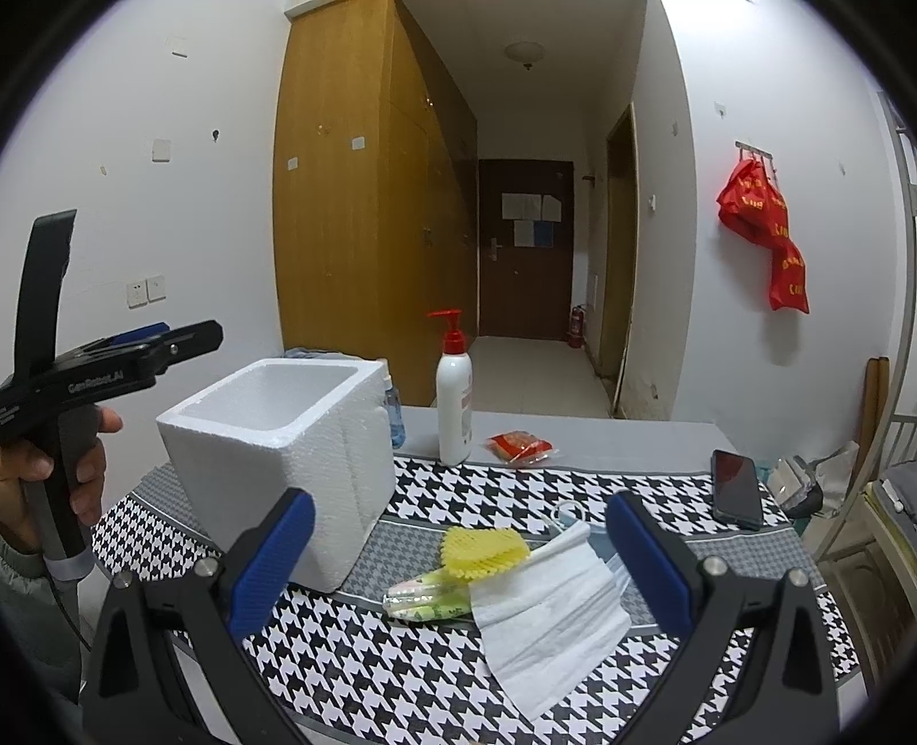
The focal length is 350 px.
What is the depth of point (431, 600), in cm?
24.2
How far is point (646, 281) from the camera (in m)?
1.62
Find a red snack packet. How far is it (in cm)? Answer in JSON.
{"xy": [519, 447], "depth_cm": 45.7}
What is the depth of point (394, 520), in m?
0.36
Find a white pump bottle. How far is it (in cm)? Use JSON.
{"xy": [454, 396], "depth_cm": 42.4}
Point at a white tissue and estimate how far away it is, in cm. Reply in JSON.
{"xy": [551, 619], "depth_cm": 21.3}
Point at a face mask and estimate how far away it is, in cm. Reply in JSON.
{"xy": [579, 533], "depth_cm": 27.1}
